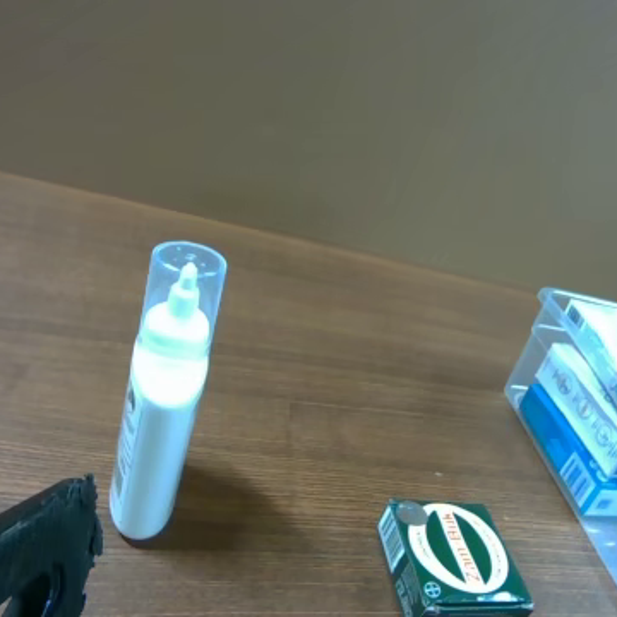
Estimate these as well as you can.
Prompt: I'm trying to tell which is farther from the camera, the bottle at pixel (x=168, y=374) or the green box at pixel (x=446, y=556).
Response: The green box.

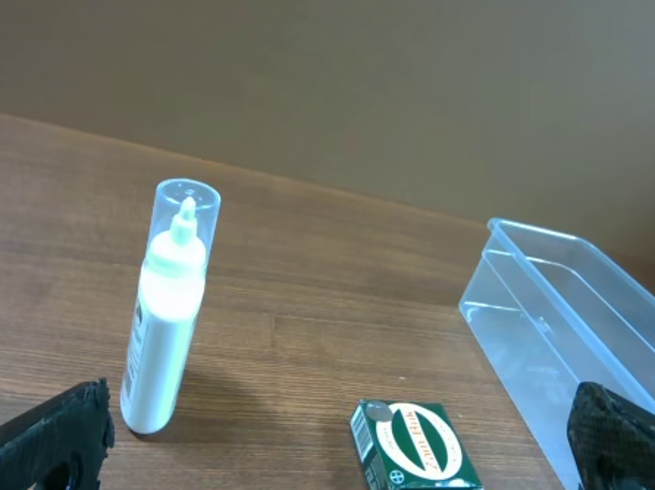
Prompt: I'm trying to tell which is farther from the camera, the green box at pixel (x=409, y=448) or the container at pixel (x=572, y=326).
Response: The container.

